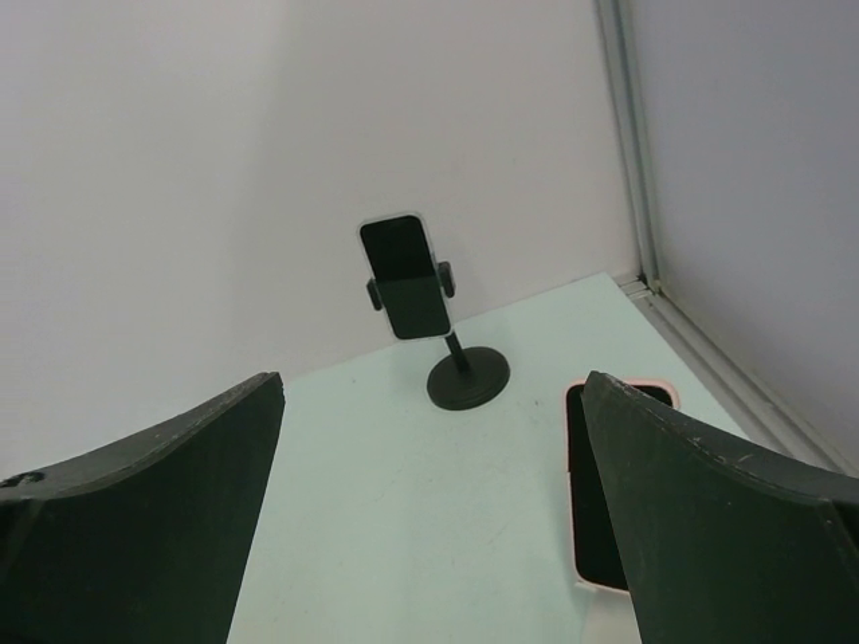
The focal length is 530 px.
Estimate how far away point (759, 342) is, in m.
0.56
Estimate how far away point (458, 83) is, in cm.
65.2
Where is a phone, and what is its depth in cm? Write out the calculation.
Pixel: (395, 242)
Opposite edges: (377, 288), (436, 269)
Span in the image = √((436 − 377)² + (288 − 269)²) = 62 px
True span ≈ 6.8 cm
Depth = focal length × true span ÷ span in the image = 530 × 6.8 ÷ 62 = 58.1 cm
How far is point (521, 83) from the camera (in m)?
0.66
